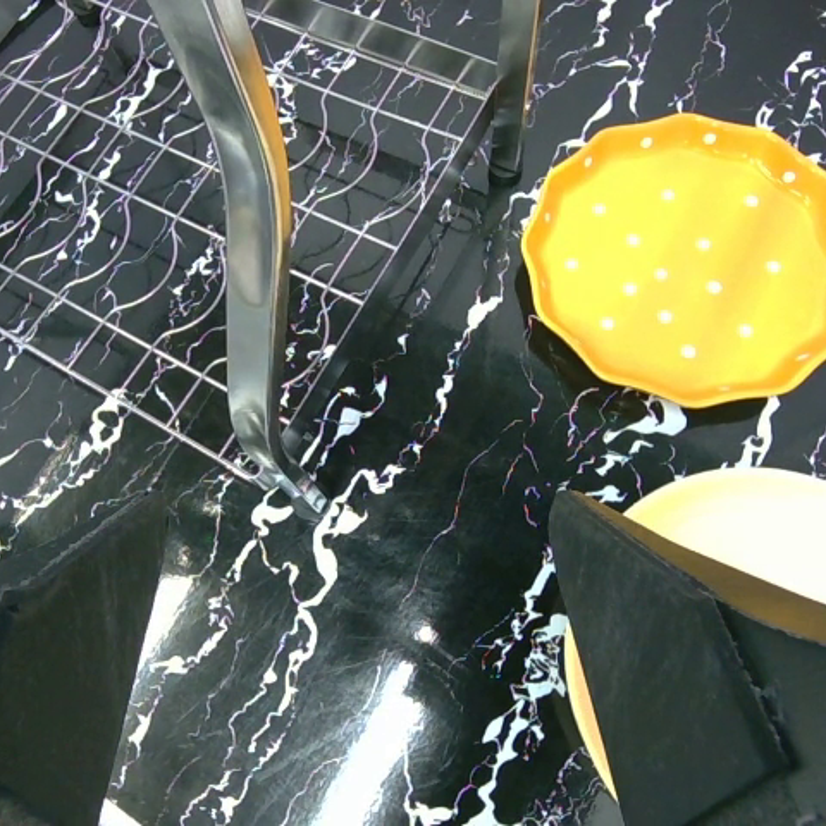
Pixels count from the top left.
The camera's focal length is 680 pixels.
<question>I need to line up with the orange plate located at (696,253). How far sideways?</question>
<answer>Something like 20.8 centimetres to the right.</answer>
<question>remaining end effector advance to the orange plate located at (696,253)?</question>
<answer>About 26.4 centimetres.</answer>
